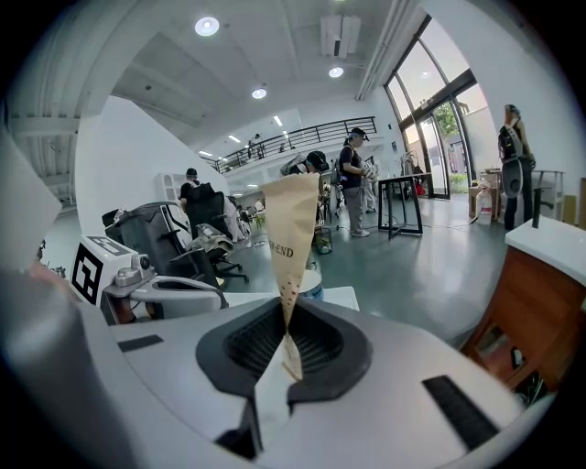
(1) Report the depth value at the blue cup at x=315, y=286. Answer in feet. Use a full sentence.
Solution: The distance between the camera and the blue cup at x=315, y=286 comes out to 0.7 feet.
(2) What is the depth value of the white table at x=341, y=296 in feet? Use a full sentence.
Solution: From the lens, the white table at x=341, y=296 is about 1.0 feet away.
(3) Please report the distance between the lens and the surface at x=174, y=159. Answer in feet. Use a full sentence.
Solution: Along the camera's viewing axis, the surface at x=174, y=159 is 7.4 feet out.
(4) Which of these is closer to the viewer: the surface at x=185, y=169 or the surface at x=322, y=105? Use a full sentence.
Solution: Comparing the surface at x=185, y=169 with the surface at x=322, y=105, the nearer to the camera is the surface at x=185, y=169.
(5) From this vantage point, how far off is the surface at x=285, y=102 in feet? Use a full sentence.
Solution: Relative to the camera, the surface at x=285, y=102 sits at a depth of 14.9 feet.
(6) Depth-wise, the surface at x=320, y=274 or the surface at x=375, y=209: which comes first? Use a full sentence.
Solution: From the camera's viewpoint, the closer of the surface at x=320, y=274 and the surface at x=375, y=209 is the surface at x=320, y=274.
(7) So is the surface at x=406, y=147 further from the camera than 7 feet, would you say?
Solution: Yes.
